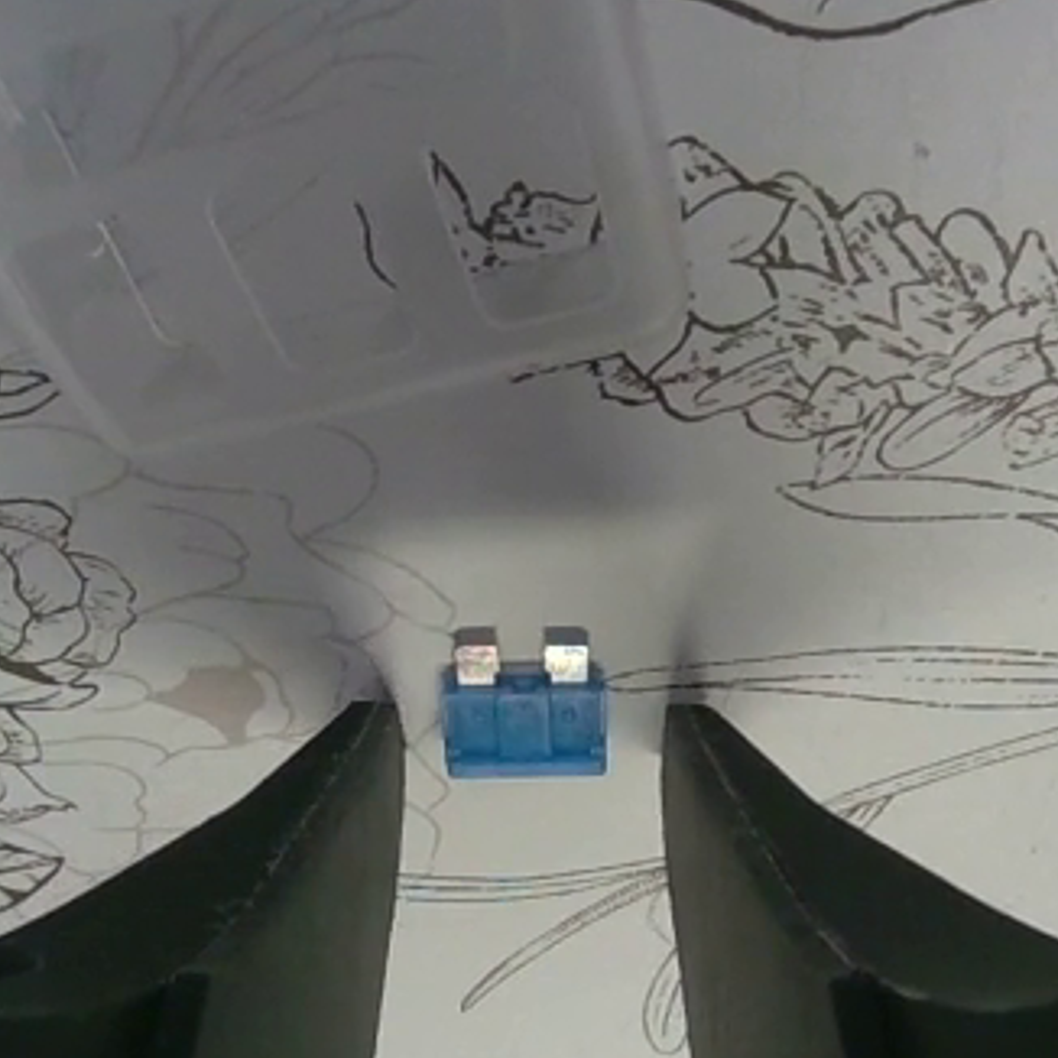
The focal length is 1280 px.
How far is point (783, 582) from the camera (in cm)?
13.7
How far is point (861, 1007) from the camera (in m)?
0.061
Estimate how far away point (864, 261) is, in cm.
11.2
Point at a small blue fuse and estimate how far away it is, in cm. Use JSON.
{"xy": [520, 715], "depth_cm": 14.7}
